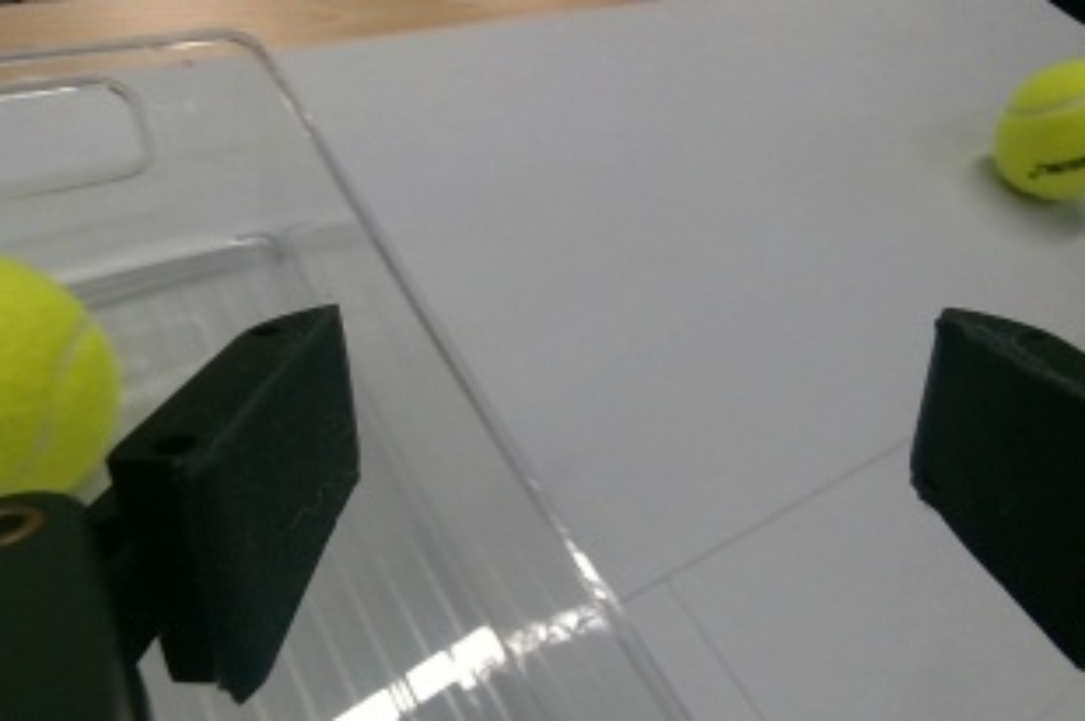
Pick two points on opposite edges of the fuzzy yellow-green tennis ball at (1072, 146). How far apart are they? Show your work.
Physical size ≈ 6.4 cm
Opposite edges: (1072, 61), (1072, 197)
Apparent size = 197 - 61 = 136 px
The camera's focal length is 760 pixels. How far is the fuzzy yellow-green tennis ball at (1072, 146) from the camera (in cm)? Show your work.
Distance from the camera = focal length × physical size / apparent size = 760 × 6.4 / 136 = 35.8 cm
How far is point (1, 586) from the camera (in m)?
0.062
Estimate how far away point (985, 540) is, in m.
0.094
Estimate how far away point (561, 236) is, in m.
0.310
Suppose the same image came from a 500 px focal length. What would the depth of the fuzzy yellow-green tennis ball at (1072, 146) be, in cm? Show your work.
Distance from the camera = focal length × physical size / apparent size = 500 × 6.4 / 136 = 23.5 cm
